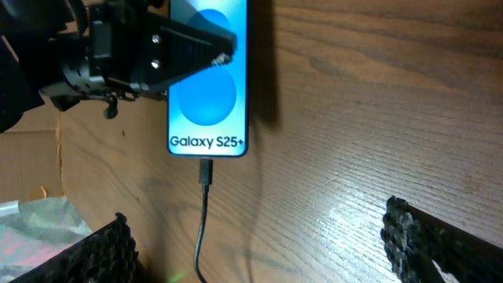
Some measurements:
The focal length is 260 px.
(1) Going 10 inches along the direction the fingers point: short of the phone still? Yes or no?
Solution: No
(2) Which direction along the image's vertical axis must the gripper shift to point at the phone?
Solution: Up
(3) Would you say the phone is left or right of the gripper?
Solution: Left
